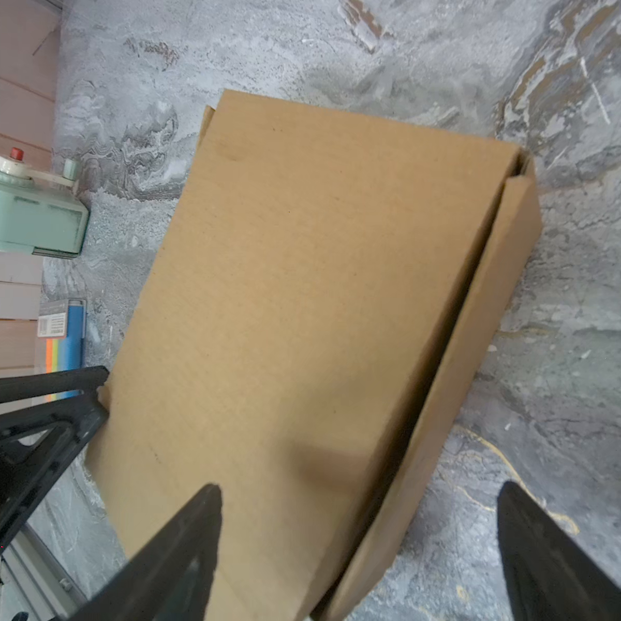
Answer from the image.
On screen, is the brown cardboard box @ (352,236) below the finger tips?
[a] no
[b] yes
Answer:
[a]
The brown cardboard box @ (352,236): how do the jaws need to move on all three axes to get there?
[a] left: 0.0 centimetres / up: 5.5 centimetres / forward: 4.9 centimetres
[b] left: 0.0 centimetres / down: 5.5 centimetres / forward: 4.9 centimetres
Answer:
[a]
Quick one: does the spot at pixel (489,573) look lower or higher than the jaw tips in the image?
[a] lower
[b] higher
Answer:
[a]
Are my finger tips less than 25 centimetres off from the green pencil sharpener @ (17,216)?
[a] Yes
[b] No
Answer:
[b]
